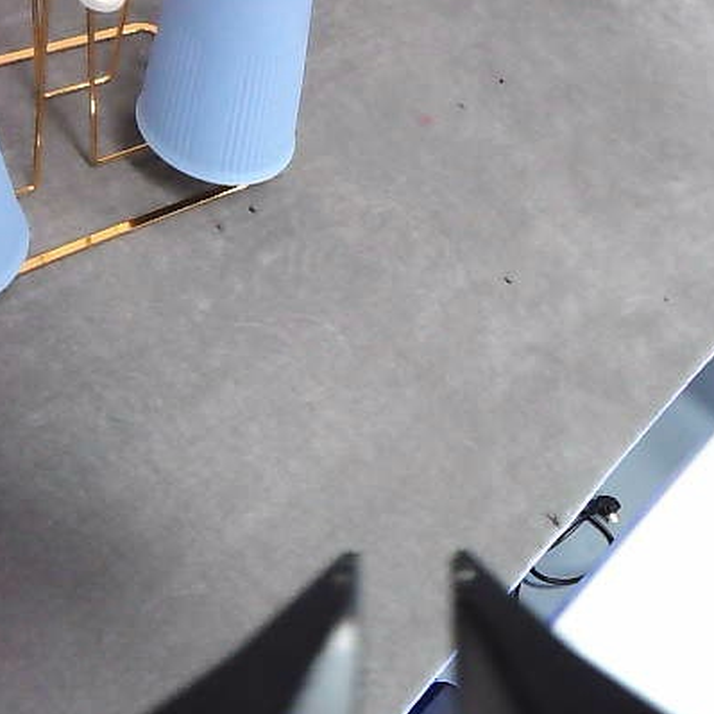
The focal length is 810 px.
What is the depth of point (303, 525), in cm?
39.4
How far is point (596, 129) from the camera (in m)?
0.62
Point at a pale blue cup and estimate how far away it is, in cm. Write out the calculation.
Location: (219, 101)
Edges: (146, 69), (299, 88)
Apparent size = sqrt((299 - 146)^2 + (88 - 69)^2) = 154 px
True size: about 7.5 cm
Distance from the camera = focal length * true size / apparent size = 810 * 7.5 / 154 = 39.4 cm
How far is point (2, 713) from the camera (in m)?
0.32
